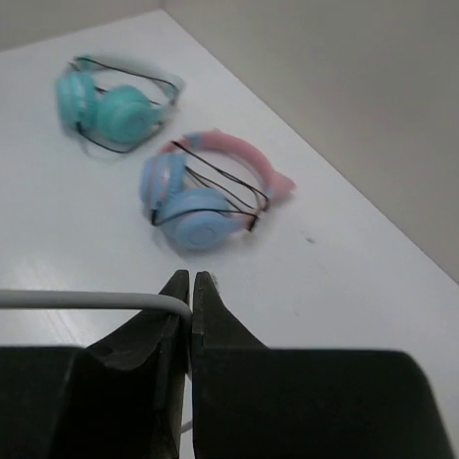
> Any idea how wide the ear cup seen at (125, 111) is (metres)? Roughly is fine.
0.08 m
> From this vantage point, how far off is the ear cup seen at (125, 111) (metres)? Roughly is fine.
0.54 m
> I'd like the distance from the camera to the headphones seen at (195, 217). Answer in metres. Roughly is fine.
0.47 m
> If I drew a straight line from the headphones seen at (195, 217) to the ear cup seen at (125, 111), how long would it be (metres)? Roughly is fine.
0.20 m
